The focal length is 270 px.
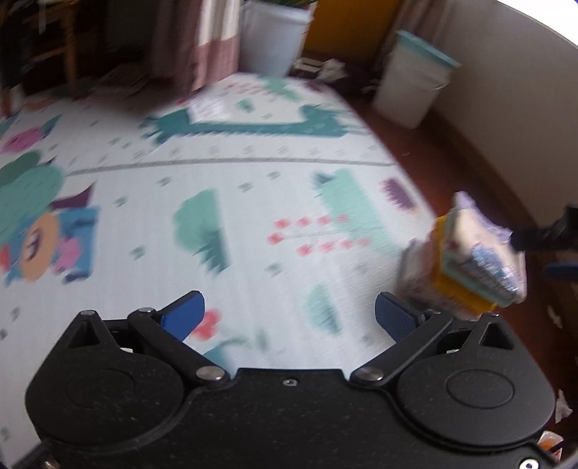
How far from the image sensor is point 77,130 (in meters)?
0.59

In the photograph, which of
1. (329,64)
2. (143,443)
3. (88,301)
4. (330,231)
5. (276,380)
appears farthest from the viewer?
(329,64)

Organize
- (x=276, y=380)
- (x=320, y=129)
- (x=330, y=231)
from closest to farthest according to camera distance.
(x=276, y=380)
(x=330, y=231)
(x=320, y=129)

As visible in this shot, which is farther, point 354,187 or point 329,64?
point 329,64

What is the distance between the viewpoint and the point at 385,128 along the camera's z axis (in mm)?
1100

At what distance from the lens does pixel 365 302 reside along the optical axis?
19.93 inches

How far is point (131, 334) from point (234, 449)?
2.57 inches

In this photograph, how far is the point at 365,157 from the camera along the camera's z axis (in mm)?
855

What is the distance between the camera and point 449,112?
48.16 inches

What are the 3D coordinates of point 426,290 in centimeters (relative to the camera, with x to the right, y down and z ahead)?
(28.5, 11.7, 50.3)

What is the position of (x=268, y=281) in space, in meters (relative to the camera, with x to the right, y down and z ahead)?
(-0.039, 0.084, 0.481)

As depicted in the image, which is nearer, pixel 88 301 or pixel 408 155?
pixel 88 301

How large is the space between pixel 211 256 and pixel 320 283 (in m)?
0.21

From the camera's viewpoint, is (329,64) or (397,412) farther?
(329,64)

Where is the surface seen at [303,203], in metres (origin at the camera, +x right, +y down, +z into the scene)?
(0.031, -0.074, 0.634)

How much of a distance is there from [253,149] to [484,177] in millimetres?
1145

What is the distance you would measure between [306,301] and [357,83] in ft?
4.27

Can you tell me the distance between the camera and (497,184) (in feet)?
3.33

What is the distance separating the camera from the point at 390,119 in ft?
3.99

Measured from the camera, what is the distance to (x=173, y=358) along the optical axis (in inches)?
2.59

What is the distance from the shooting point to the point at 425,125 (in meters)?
1.33

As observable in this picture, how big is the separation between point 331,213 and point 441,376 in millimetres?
592

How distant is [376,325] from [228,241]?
32.9 cm
